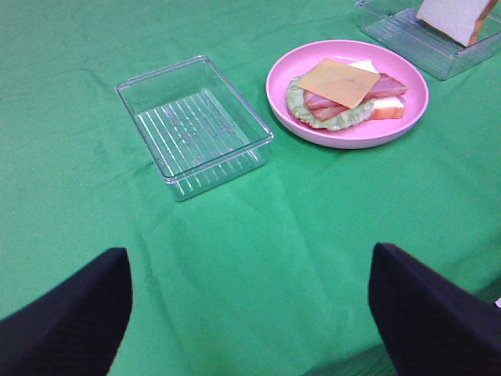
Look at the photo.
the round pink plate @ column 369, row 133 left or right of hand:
Right.
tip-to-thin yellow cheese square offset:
0.118 m to the right / 0.003 m up / 0.399 m forward.
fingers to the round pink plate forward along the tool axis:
0.372 m.
